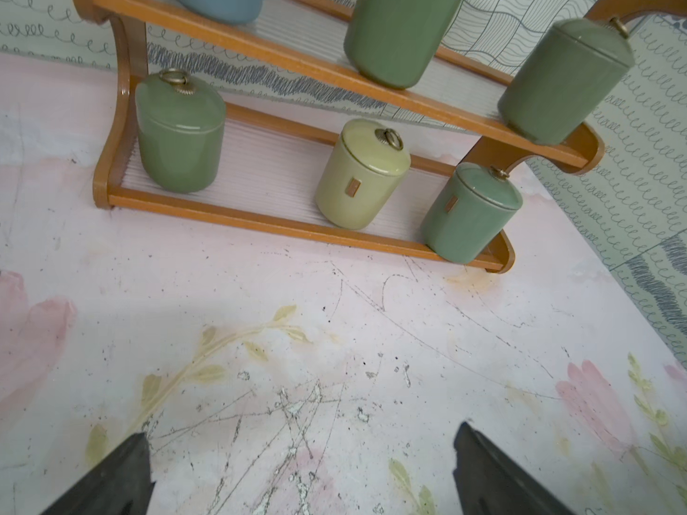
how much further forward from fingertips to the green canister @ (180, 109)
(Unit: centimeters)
23.0
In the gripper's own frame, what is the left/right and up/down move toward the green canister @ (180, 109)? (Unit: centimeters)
left by 10.2, up by 8.1
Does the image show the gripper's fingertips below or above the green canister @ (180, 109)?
below
